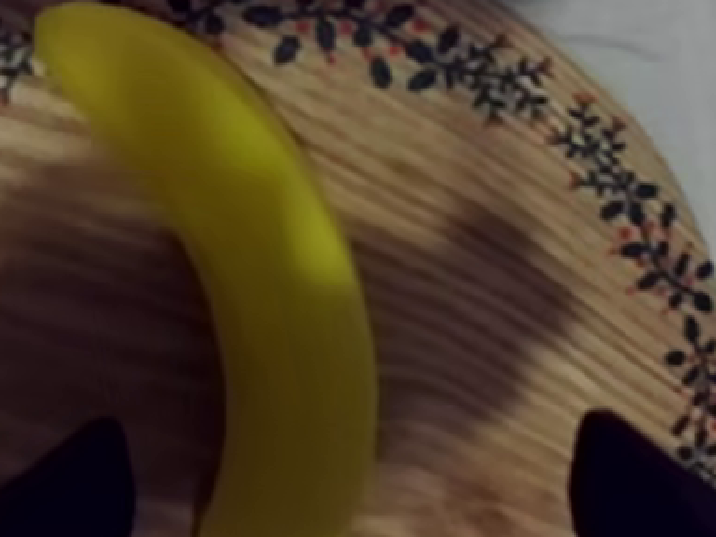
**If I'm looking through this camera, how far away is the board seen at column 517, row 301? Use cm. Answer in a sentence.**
The distance from the camera to the board seen at column 517, row 301 is 18 centimetres.

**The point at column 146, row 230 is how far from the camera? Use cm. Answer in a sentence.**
From the lens, the point at column 146, row 230 is about 16 centimetres away.

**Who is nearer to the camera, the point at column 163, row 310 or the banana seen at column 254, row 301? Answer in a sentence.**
Measured from the camera, the closer of the point at column 163, row 310 and the banana seen at column 254, row 301 is the banana seen at column 254, row 301.

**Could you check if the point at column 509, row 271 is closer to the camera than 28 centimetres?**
yes

